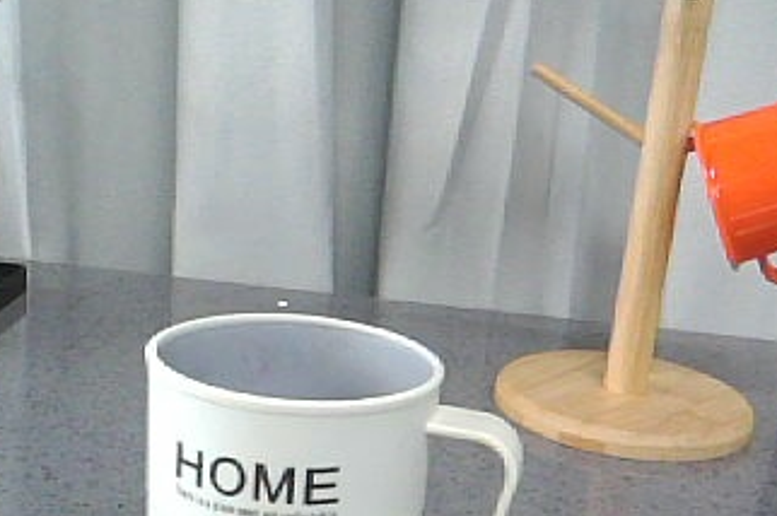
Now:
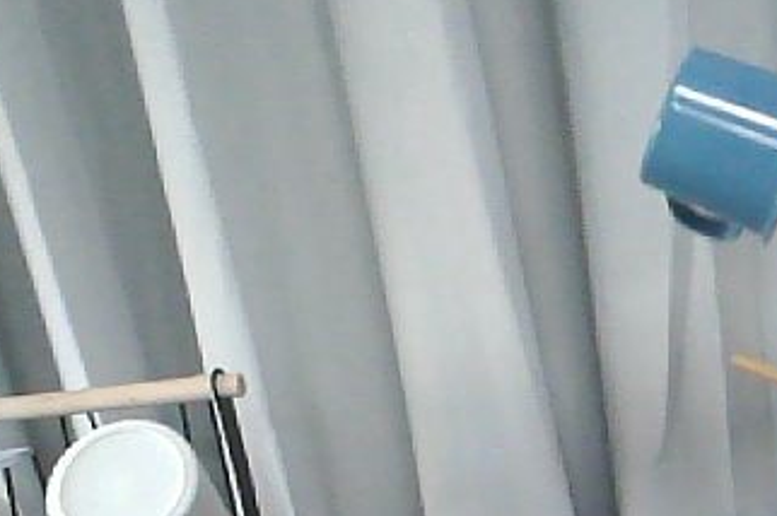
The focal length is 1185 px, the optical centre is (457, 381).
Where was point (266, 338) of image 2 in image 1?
out of view
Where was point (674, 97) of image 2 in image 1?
out of view
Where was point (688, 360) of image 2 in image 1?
[482, 125]
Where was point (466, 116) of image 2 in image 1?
out of view
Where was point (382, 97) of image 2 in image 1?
out of view
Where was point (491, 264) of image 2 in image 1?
out of view
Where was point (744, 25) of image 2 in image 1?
out of view
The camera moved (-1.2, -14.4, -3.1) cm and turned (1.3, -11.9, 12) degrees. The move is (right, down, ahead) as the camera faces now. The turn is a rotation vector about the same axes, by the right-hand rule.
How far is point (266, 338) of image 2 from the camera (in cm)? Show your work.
In image 1: out of view, so can't triangulate
Depth ≈ 79.9 cm
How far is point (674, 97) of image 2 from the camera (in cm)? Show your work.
In image 1: out of view, so can't triangulate
Depth ≈ 52.6 cm
